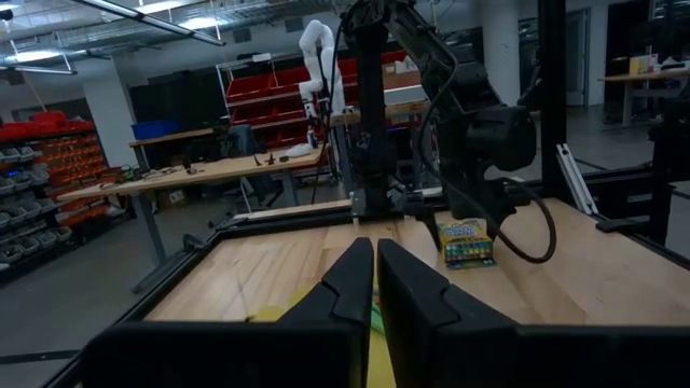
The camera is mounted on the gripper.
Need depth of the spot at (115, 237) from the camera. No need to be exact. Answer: About 4.19 m.
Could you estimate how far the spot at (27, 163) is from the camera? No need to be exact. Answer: Its depth is about 3.95 m.
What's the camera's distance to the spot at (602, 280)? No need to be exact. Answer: Maybe 0.43 m.
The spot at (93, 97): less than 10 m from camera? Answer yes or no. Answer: yes
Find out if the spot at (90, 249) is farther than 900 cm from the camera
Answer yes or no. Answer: no
